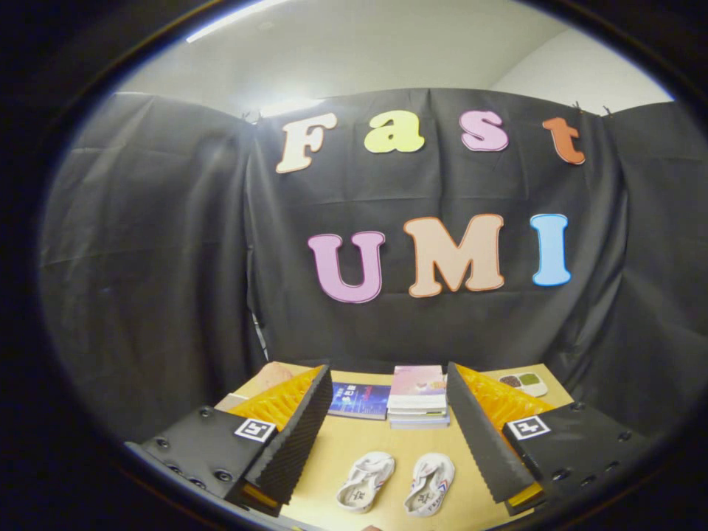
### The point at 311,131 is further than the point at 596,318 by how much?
34.8cm

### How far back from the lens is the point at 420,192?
84.5cm

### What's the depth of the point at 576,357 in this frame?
63.2cm

